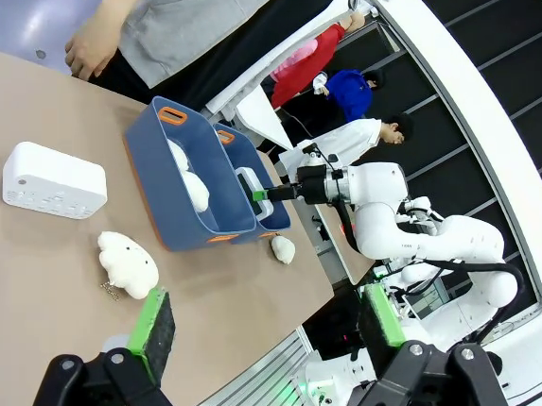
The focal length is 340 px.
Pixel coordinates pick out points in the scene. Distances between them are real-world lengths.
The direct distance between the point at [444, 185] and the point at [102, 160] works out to 433.0 cm.
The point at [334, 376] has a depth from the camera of 94.6 cm.
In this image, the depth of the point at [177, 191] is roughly 52.4 cm.
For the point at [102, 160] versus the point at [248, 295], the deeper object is the point at [248, 295].
